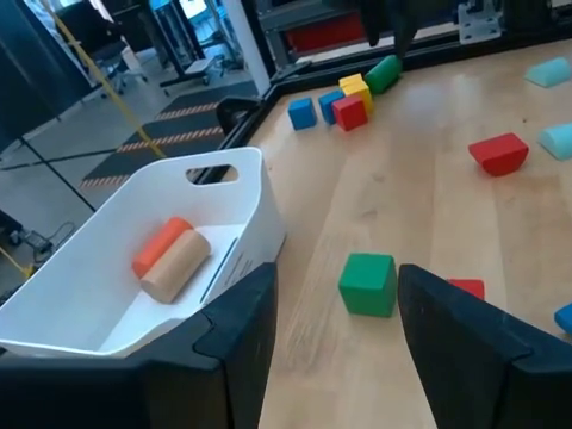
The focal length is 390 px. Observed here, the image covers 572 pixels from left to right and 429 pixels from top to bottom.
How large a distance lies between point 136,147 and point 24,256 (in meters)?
1.29

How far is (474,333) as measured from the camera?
2.60 inches

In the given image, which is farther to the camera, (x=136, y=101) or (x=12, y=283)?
(x=136, y=101)

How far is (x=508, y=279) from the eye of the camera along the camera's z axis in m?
0.24

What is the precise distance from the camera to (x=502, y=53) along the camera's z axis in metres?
0.49

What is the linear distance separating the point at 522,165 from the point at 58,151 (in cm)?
444.9

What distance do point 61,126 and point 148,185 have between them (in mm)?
5209

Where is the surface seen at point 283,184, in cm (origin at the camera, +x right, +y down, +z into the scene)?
(-0.3, -3.3, 42.7)

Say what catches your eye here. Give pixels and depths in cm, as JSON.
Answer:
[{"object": "green cube", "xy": [368, 284], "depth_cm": 23.9}]

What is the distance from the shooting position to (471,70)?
48.3 cm

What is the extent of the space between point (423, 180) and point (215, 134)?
268.6cm

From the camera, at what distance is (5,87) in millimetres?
4293

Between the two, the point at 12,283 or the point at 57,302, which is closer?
the point at 57,302

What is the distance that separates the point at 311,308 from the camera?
279 mm

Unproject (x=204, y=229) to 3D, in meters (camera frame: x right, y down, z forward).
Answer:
(-0.082, 0.015, 0.396)

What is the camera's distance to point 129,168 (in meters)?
3.01

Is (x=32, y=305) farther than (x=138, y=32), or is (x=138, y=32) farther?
(x=138, y=32)

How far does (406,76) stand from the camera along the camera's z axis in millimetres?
537
